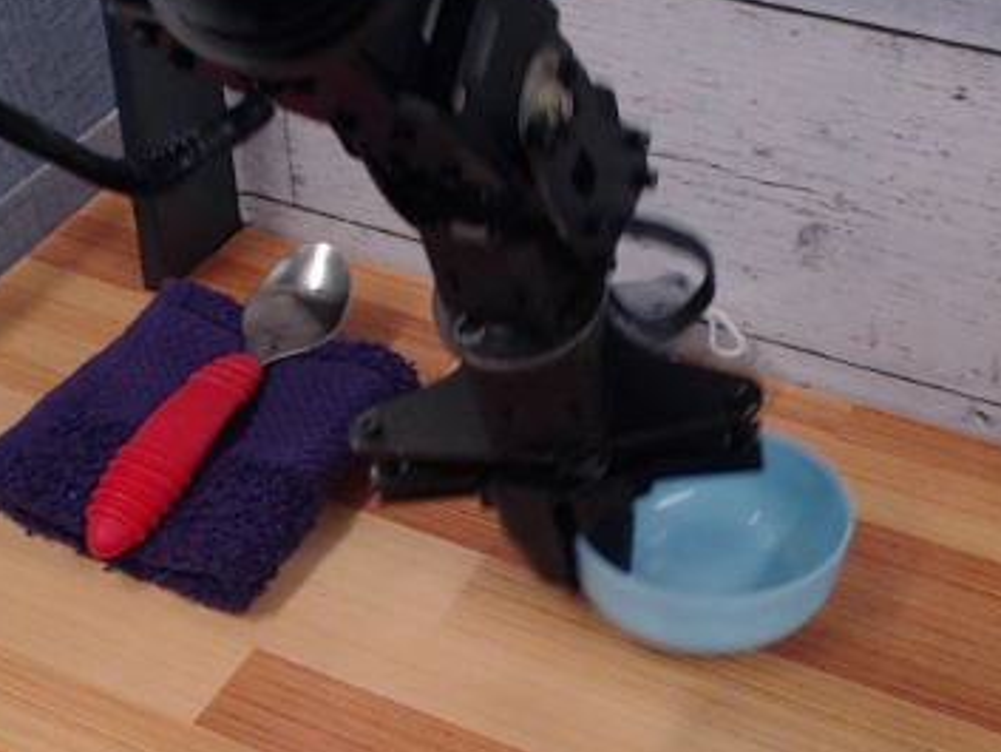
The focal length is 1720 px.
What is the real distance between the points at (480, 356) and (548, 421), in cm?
3.6
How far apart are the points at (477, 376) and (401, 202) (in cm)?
4.8
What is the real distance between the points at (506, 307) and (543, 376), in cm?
2.6
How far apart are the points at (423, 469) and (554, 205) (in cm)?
12.1
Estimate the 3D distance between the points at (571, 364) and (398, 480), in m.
0.073
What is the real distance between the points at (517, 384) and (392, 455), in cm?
4.7
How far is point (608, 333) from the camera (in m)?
0.435
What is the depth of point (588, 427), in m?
0.415
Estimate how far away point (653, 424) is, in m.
0.419
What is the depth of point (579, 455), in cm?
44.0
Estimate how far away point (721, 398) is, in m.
0.418
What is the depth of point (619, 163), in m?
0.363
